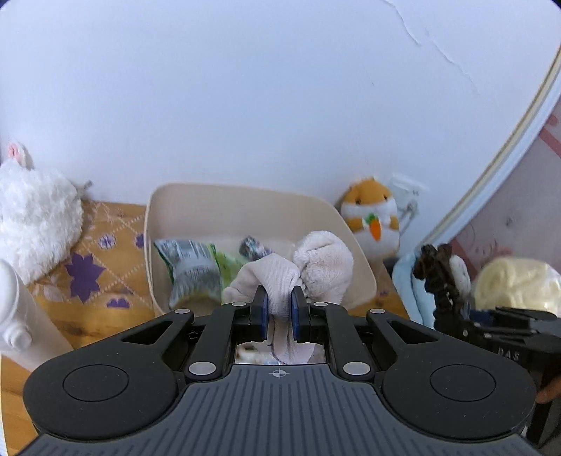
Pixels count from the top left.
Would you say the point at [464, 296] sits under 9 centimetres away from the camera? no
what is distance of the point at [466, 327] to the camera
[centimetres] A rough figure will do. Maybe 19 centimetres.
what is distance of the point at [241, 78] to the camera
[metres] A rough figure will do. 0.32 metres or so.
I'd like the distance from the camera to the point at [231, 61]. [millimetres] Estimated at 294 millimetres.
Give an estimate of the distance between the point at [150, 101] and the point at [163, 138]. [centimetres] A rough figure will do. I get 6 centimetres.
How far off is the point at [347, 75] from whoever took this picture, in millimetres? 347 millimetres, roughly.
